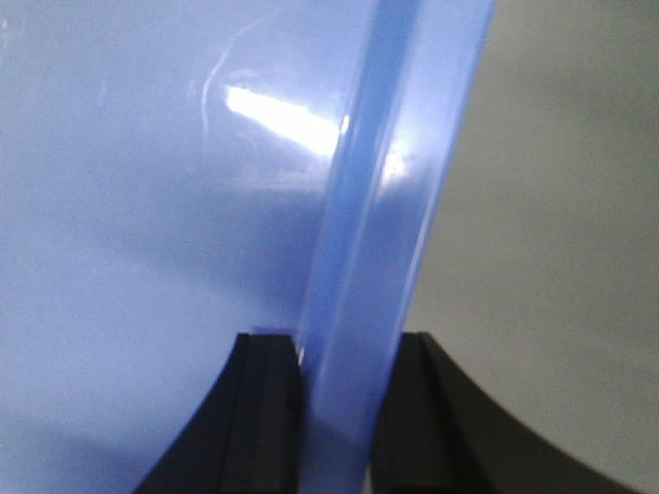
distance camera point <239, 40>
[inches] The camera is 5.2 in from point <239, 40>.
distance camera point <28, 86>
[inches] The camera is 5.4 in from point <28, 86>.
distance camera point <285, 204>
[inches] The camera is 5.4 in from point <285, 204>.
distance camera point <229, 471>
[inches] The camera is 2.7 in from point <229, 471>.
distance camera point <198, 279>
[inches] The camera is 5.5 in from point <198, 279>.
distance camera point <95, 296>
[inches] The camera is 5.5 in from point <95, 296>.
